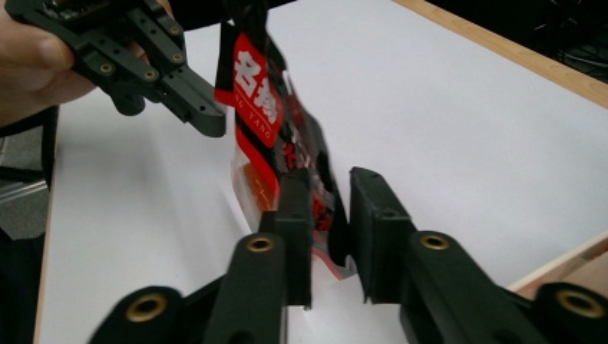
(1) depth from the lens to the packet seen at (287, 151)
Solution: 4.5 in
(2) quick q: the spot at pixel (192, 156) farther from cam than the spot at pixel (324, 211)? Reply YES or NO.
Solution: YES
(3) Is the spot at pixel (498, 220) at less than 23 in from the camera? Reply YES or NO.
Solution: YES
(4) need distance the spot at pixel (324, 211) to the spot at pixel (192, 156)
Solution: 8.9 in
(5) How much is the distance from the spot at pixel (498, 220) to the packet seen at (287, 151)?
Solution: 7.7 in
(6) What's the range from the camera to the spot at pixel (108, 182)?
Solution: 11.4 in
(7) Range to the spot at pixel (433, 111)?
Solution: 12.5 in
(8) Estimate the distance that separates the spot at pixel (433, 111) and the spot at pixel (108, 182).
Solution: 12.8 in
